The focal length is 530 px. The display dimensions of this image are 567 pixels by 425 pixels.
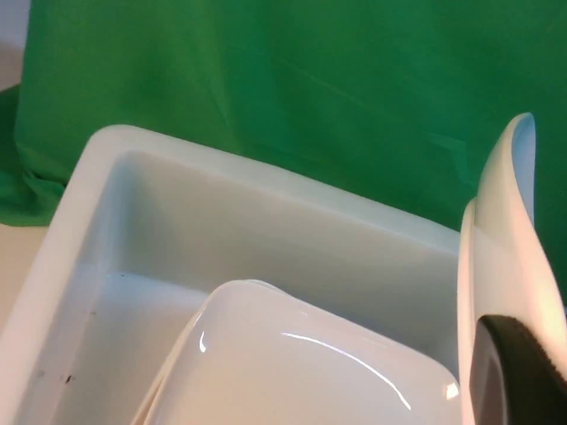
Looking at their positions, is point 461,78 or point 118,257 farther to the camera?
point 118,257

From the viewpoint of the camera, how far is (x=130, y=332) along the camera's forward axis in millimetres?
444

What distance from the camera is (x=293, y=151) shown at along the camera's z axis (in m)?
0.41

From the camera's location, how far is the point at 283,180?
1.325 feet

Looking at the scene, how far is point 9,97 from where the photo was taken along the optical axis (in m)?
0.52

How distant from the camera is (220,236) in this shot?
17.09 inches

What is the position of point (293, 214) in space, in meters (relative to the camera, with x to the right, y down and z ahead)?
(0.008, 0.002, 0.410)

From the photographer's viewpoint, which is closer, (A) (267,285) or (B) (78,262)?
(B) (78,262)

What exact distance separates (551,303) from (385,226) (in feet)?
1.06

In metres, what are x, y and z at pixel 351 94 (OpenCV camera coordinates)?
(0.048, -0.083, 0.372)

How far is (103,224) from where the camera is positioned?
1.165 ft

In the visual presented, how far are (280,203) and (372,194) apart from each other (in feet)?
0.28

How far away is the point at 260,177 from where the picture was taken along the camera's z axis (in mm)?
397

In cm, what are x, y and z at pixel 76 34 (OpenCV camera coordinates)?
(-14.0, -12.1, 37.6)

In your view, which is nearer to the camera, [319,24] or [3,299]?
[319,24]

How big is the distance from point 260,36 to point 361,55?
0.07 meters

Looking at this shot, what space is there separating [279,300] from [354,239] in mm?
77

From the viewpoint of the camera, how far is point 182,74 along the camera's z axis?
384 mm

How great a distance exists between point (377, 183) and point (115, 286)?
0.773 ft

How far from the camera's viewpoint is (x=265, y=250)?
17.43 inches

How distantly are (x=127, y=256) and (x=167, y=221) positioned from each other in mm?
57
